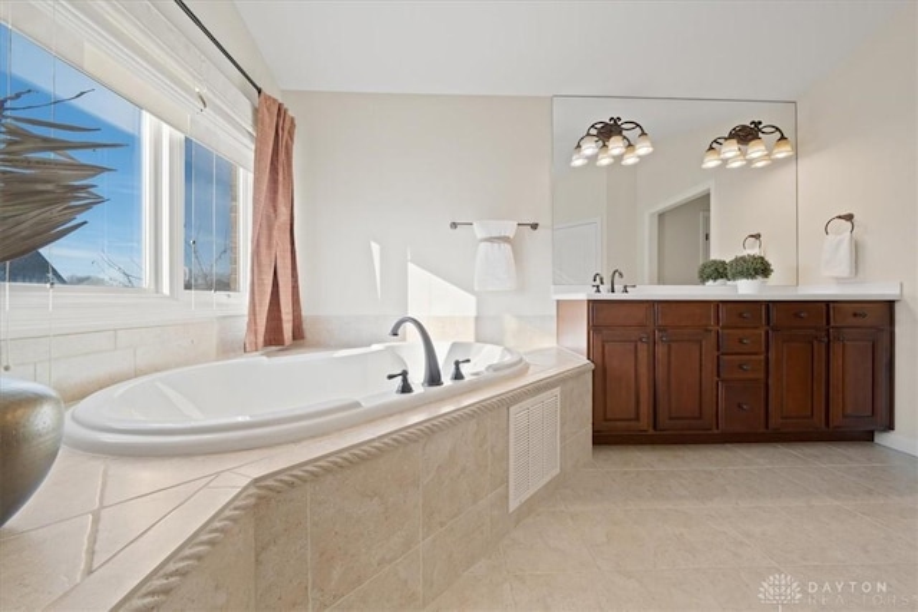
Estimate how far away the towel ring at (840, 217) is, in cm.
251.2
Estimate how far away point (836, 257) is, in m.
2.502
